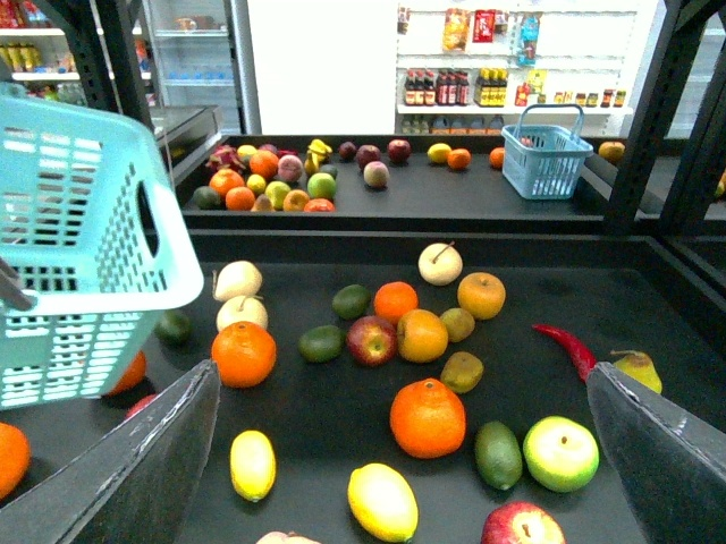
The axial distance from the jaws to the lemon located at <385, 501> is 22.5 cm.
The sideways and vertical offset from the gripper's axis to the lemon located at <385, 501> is 1.5 cm right and 38.5 cm down.
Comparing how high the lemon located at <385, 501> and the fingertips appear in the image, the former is lower.
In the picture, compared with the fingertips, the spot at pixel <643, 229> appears higher.
